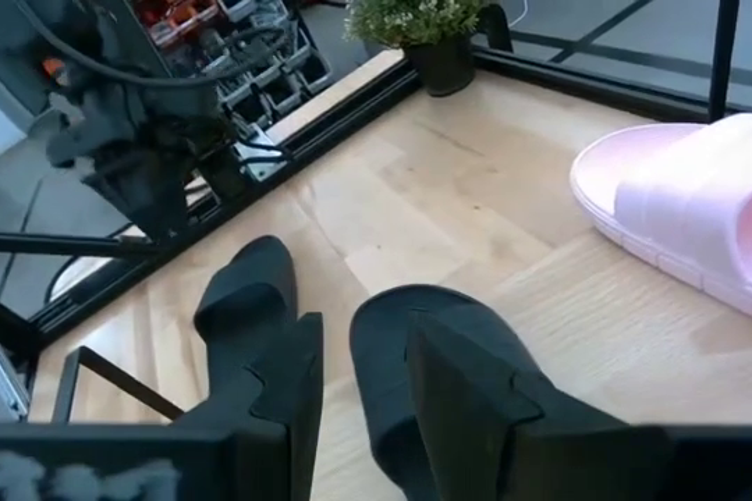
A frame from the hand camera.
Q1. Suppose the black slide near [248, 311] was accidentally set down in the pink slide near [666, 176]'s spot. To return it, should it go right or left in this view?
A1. left

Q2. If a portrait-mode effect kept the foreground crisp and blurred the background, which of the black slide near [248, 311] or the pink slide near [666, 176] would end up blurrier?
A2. the black slide

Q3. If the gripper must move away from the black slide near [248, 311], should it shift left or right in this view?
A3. right

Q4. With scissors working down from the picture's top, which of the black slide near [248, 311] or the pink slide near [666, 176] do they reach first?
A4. the pink slide

